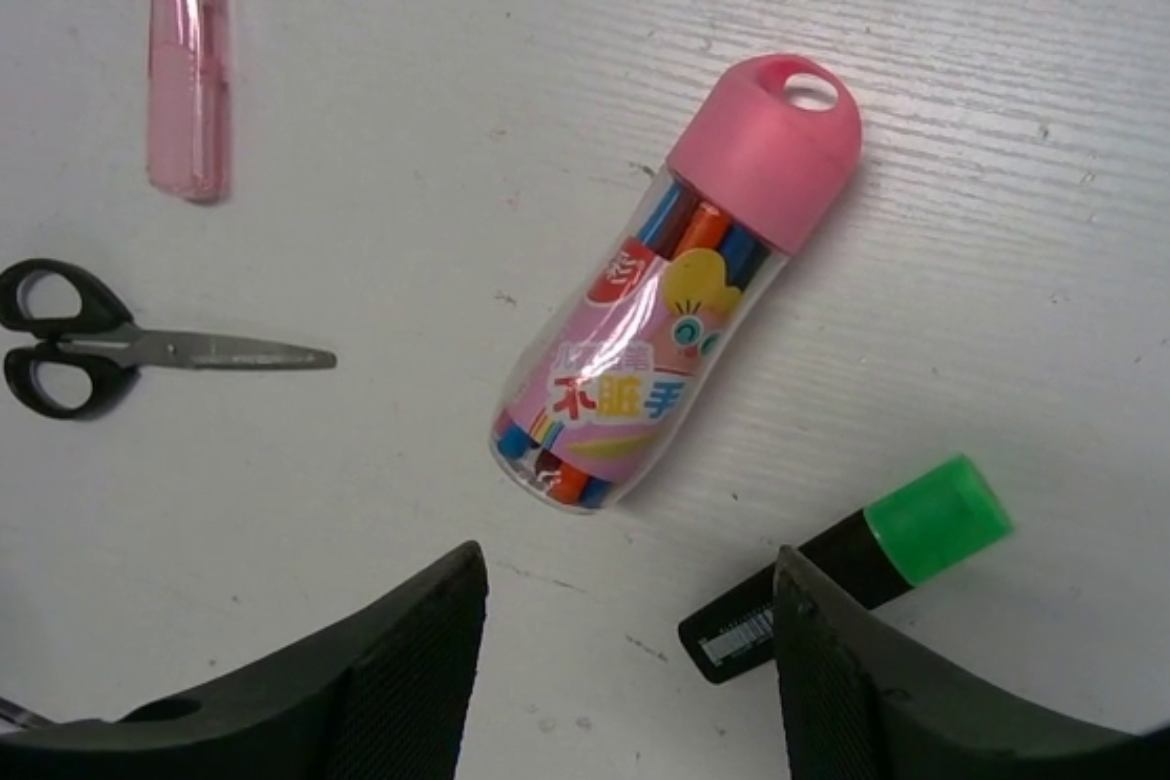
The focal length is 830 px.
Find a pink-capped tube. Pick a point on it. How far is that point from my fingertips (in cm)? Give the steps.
Where the fingertips would meet: pixel (627, 562), depth: about 14.9 cm
Pink-capped tube: pixel (187, 28), depth: about 27.7 cm
Forward = object depth - fingertip depth = 27.7 - 14.9 = 12.8 cm
Right of the fingertips: about -15.5 cm
Down from the fingertips: about -16.7 cm
Total distance = sqrt(forward^2 + right^2 + down^2) = sqrt(12.8^2 + (-15.5)^2 + (-16.7)^2) = 26.1 cm
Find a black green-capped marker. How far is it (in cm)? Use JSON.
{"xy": [939, 520], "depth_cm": 23.0}
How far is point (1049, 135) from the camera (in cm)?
21.4
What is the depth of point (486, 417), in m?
0.283
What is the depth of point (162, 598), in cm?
35.1
